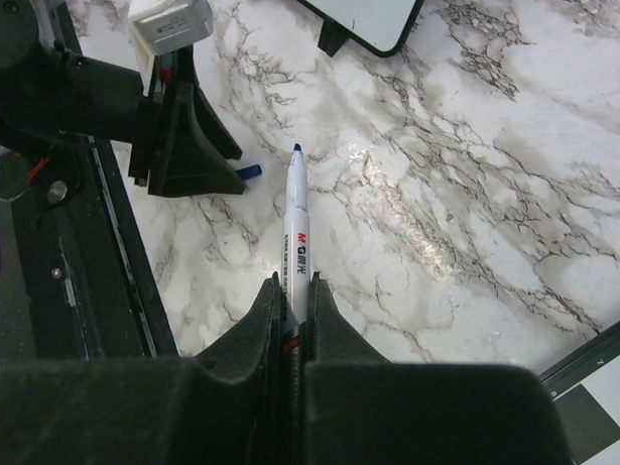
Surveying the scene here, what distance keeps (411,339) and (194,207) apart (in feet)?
0.829

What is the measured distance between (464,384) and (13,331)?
21.70 inches

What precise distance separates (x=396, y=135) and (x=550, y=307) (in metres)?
0.190

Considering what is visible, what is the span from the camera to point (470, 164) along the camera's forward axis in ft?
1.091

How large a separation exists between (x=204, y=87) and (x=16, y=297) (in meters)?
0.327

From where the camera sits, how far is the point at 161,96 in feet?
0.914

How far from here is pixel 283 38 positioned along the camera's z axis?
1.441ft

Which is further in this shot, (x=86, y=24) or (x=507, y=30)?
(x=86, y=24)

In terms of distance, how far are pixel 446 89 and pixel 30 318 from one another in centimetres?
50.1

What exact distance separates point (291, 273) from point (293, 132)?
29.2cm

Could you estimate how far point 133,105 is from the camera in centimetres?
29.0

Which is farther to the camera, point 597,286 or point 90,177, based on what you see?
point 90,177

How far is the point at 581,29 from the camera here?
0.333 metres

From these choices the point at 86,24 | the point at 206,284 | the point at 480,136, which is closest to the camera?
the point at 480,136

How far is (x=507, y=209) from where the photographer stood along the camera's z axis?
1.026 feet

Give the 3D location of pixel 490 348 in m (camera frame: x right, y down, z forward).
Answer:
(0.134, 0.086, 0.289)

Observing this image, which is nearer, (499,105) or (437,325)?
(437,325)

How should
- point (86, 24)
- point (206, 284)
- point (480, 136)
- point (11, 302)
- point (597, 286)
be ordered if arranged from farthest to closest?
point (86, 24)
point (11, 302)
point (206, 284)
point (480, 136)
point (597, 286)

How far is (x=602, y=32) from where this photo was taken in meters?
0.327

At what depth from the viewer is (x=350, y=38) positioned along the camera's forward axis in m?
0.410

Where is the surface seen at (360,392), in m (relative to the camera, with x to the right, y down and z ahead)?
(0.004, 0.013, 0.031)

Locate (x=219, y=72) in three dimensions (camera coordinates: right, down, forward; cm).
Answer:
(-10.4, -18.5, 45.7)

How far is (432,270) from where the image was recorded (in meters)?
0.318
